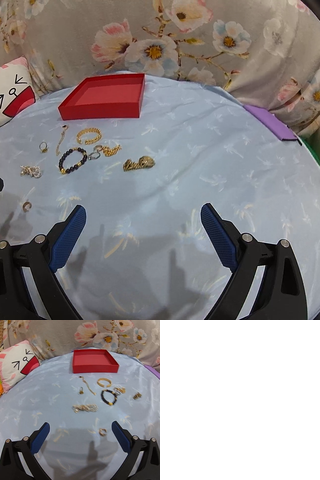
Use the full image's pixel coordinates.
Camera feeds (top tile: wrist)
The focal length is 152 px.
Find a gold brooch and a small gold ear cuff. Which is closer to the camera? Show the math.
Gold brooch: at (139, 163), depth ~ 25.5 cm
Small gold ear cuff: at (26, 206), depth ~ 18.7 cm
Depths: 18.7 < 25.5
Answer: small gold ear cuff
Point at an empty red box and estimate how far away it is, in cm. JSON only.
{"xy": [103, 98], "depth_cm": 47.5}
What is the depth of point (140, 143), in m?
0.310
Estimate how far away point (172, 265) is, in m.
0.141
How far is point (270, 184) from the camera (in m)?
0.219
